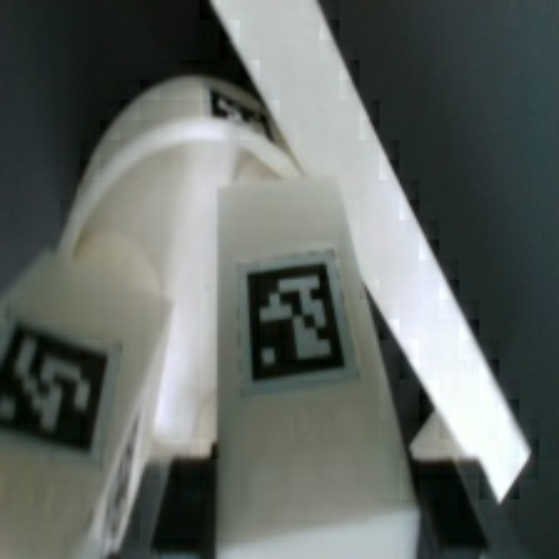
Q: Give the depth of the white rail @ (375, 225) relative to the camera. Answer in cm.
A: Around 13.0 cm.
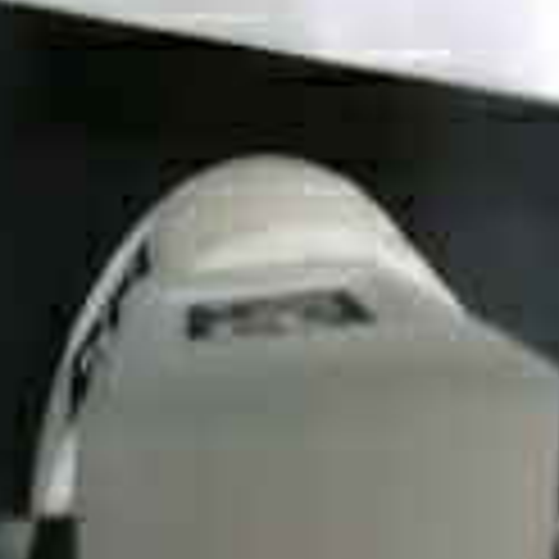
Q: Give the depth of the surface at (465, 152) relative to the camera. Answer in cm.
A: Around 16.5 cm.
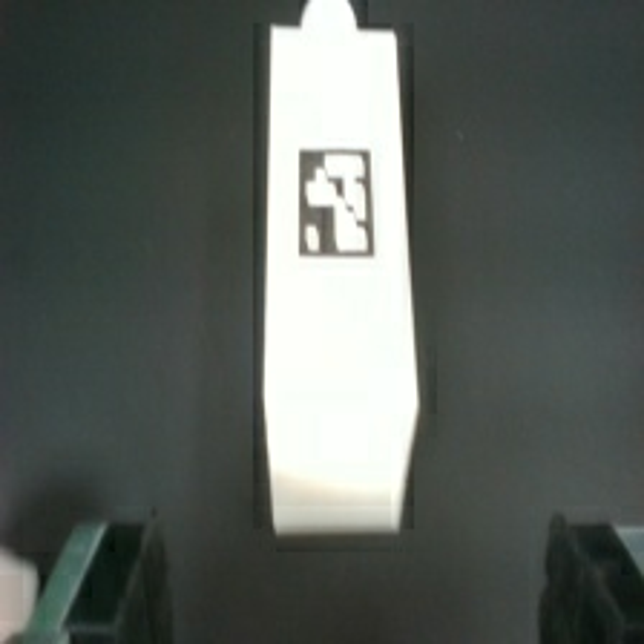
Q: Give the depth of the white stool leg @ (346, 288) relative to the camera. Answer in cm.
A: Around 10.8 cm.
